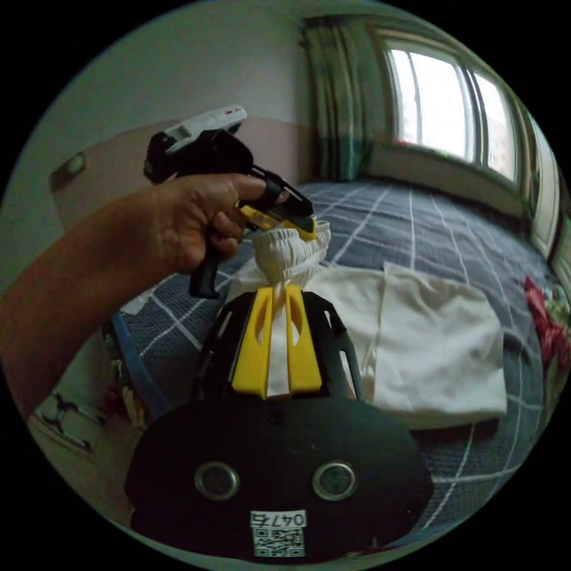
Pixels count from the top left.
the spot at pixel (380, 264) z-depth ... 0.360 metres.
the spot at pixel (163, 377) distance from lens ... 0.209 metres.
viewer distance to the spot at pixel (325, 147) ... 1.121 metres.
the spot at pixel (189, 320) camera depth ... 0.300 metres.
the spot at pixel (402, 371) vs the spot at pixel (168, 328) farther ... The spot at pixel (168, 328).
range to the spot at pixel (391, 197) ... 0.837 metres.
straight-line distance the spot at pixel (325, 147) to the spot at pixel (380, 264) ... 1.406 metres.
